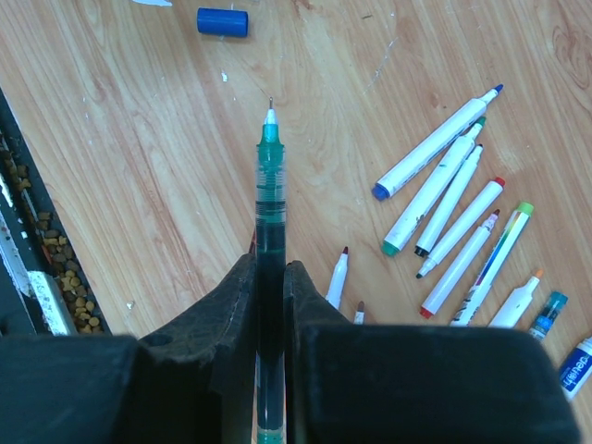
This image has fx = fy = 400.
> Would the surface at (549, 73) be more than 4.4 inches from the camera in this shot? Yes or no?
yes
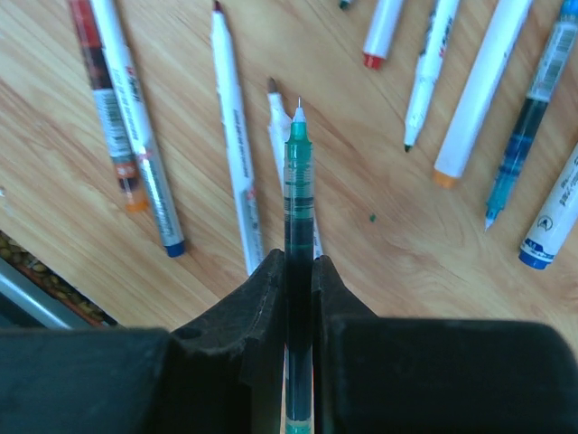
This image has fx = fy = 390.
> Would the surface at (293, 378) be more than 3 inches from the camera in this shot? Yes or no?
yes
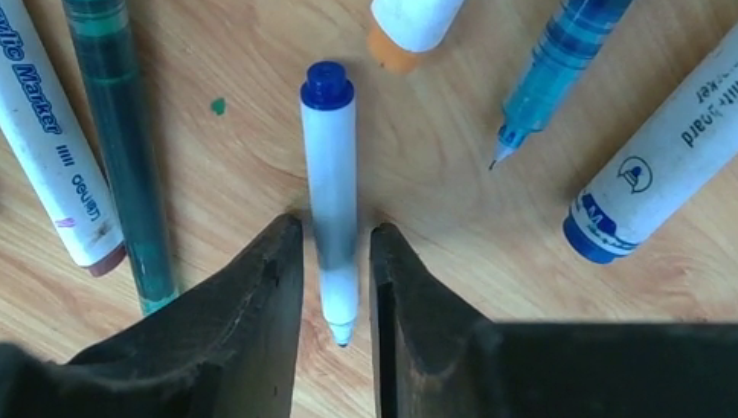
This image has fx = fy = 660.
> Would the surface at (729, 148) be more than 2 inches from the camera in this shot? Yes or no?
yes
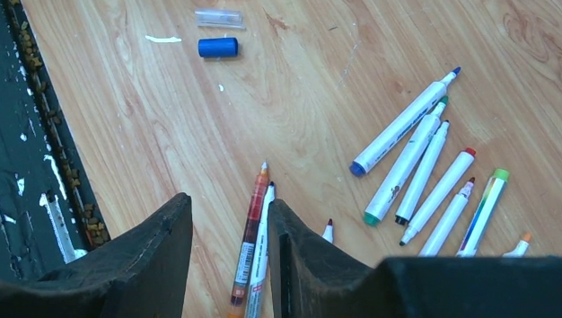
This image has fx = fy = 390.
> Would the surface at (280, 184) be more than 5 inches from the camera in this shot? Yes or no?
yes
